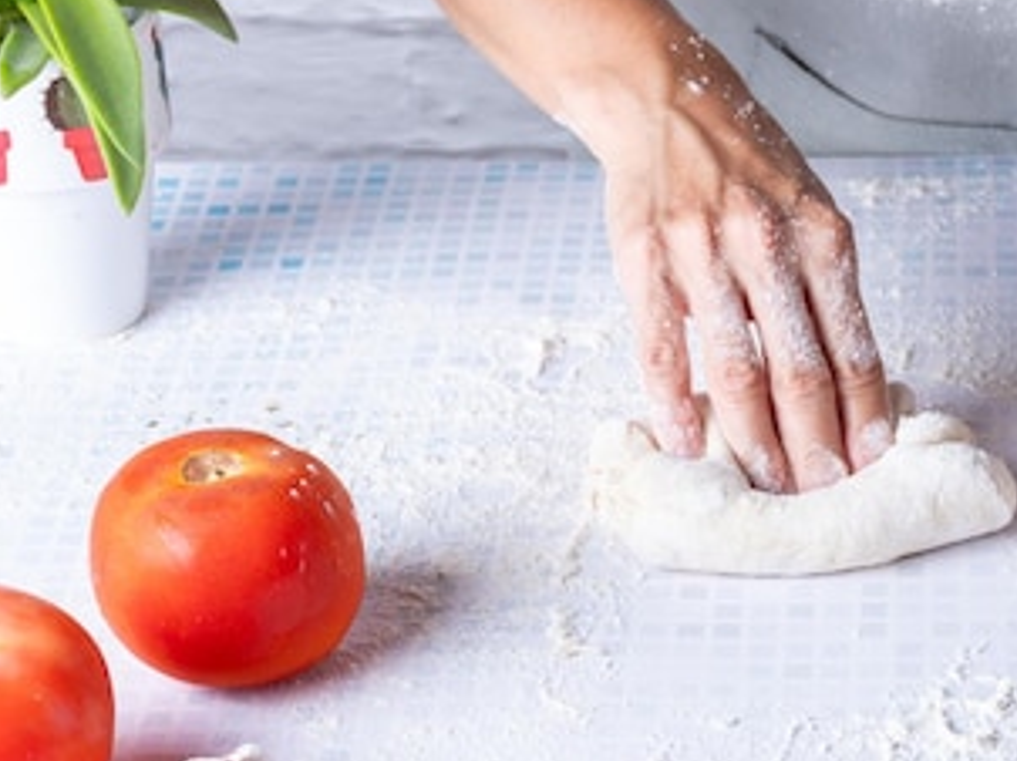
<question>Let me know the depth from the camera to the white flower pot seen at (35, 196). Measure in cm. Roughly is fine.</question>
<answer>approx. 132 centimeters</answer>
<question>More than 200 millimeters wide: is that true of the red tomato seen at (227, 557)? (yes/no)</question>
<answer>no</answer>
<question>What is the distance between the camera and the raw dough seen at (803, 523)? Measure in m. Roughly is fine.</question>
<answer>approx. 1.23 meters</answer>
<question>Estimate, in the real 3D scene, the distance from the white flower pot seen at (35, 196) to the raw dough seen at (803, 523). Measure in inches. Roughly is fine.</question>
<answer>approx. 11 inches</answer>
